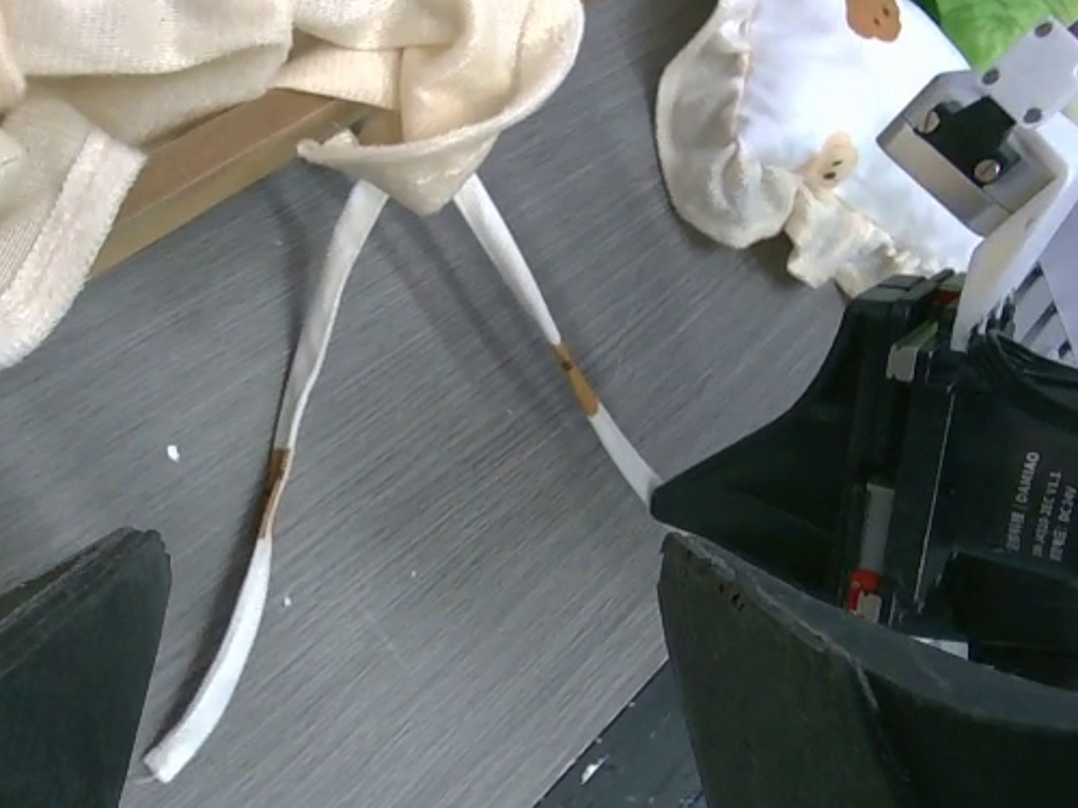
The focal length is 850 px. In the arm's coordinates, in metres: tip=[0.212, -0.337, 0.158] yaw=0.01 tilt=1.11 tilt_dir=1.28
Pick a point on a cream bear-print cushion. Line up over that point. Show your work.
Cream bear-print cushion: pixel (809, 52)
Going straight down, the gripper lands at: (188, 564)
Offset right in the picture ≈ 0.249 m
Offset up in the picture ≈ 0.227 m
Picture right, in the arm's axes = (cos(yaw), sin(yaw)) = (cos(0.01), sin(0.01)) = (1.000, 0.010)
Picture up, in the arm's axes = (-sin(yaw), cos(yaw)) = (-0.010, 1.000)
Move = offset right * picture right + offset up * picture up = 0.249 * (1.000, 0.010) + 0.227 * (-0.010, 1.000) = (0.247, 0.229) m
Target = tip + move = (0.212, -0.337) + (0.247, 0.229) = (0.459, -0.108) m
Length of the move = sqrt(0.247^2 + 0.229^2) = 0.337 m
Lined up to begin with (within 0.02 m)? 0.337 >= 0.02, so no
